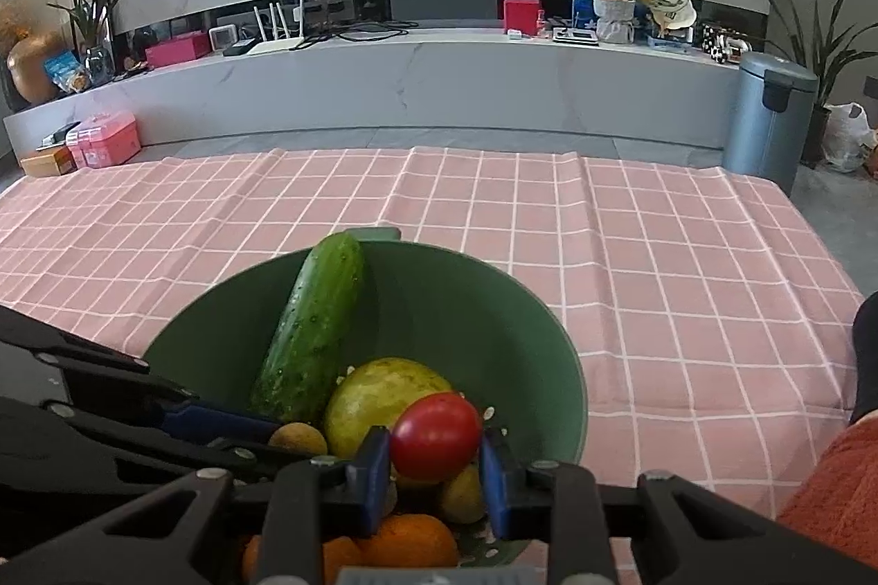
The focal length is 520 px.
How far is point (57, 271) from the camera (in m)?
0.420
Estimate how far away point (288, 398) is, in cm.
22.4
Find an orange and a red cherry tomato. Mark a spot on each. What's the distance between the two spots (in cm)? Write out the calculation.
Orange: at (408, 541), depth ≈ 18.2 cm
Red cherry tomato: at (438, 432), depth ≈ 13.8 cm
Difference in the image plane ≈ 5.5 cm
Depth difference = 18.2 − 13.8 = 4.4 cm
Straight-line distance = √(difference in the image plane² + depth difference²) = √(5.5² + 4.4²) = 7.0 cm
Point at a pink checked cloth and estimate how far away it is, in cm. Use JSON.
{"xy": [704, 307], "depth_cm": 33.5}
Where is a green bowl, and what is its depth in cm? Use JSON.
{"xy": [446, 310], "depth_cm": 26.7}
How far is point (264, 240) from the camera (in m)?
0.429
